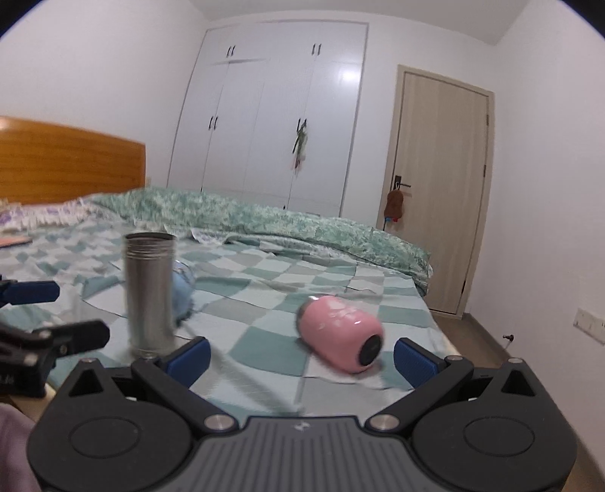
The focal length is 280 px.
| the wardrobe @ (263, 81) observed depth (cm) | 202.4 |
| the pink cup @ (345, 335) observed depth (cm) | 31.6 |
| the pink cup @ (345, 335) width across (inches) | 2.9 |
